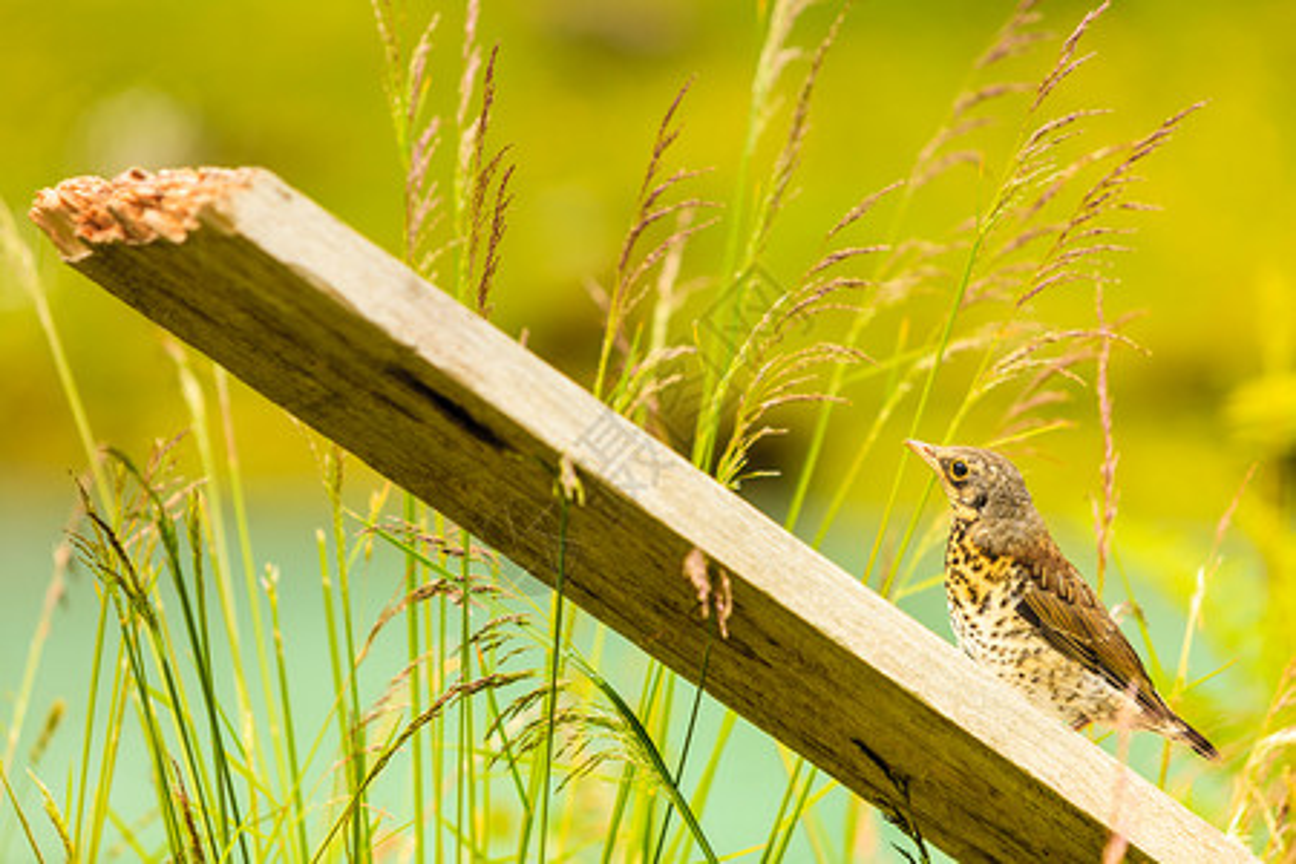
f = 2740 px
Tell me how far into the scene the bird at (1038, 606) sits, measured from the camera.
130.2cm

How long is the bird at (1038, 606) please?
20.7cm

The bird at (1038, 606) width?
6.5cm

